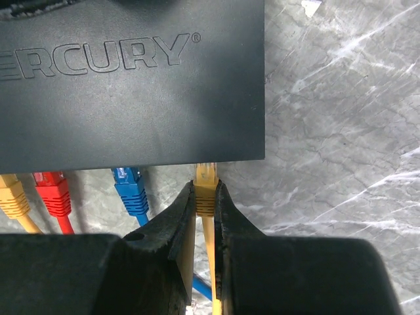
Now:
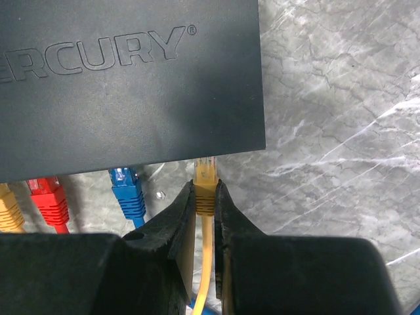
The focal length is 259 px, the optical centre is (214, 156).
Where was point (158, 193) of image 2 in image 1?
hidden
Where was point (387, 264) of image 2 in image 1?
hidden
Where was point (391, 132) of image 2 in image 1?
[381, 200]
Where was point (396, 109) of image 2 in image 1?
[386, 181]
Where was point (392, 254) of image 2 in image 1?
hidden
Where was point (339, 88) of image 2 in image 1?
[331, 162]
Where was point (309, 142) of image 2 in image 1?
[302, 206]
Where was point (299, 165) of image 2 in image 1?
[293, 224]
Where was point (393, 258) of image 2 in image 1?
hidden
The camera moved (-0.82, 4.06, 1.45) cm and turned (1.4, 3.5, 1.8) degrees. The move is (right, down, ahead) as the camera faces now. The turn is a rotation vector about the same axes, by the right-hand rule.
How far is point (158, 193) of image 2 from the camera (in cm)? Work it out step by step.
Same point in image 1: hidden, so can't triangulate
Depth ~ 15.5 cm
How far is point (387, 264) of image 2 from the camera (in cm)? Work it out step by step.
Same point in image 1: hidden, so can't triangulate
Depth ~ 18.3 cm
